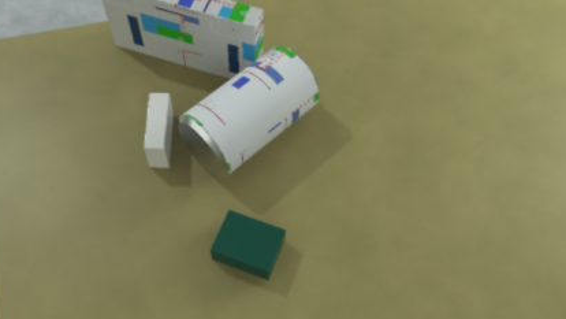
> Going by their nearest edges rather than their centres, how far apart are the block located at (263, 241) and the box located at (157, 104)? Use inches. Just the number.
3.1
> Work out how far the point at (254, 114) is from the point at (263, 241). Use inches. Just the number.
4.3
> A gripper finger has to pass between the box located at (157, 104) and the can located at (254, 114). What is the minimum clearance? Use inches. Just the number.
0.4
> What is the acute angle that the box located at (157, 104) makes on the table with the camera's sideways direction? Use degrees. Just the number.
89
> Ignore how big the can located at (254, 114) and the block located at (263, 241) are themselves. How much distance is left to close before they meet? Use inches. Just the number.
1.3
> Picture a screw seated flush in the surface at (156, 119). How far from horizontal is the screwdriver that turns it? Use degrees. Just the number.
90
